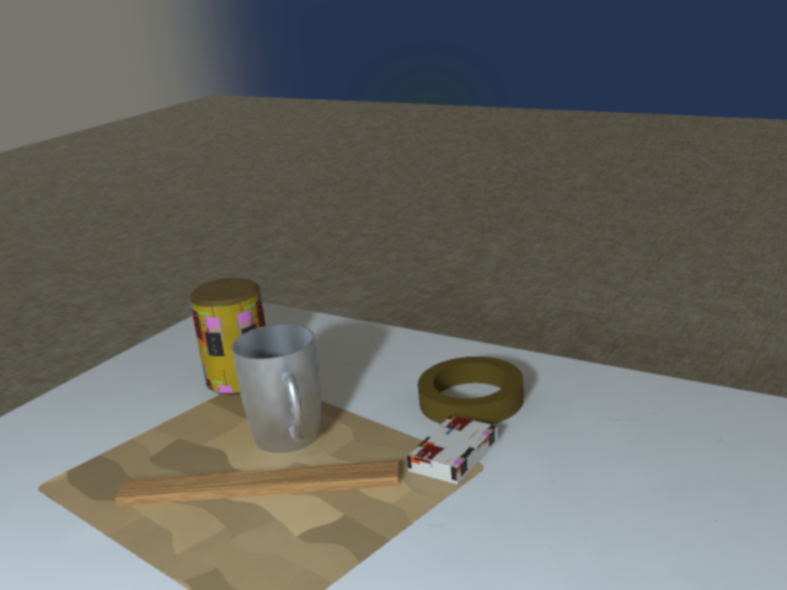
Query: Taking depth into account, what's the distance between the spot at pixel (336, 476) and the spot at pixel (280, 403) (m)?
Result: 0.088
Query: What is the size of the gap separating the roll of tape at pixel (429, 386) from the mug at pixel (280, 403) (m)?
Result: 0.098
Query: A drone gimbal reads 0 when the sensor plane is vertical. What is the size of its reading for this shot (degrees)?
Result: 22
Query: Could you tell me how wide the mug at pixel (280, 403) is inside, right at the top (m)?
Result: 0.073
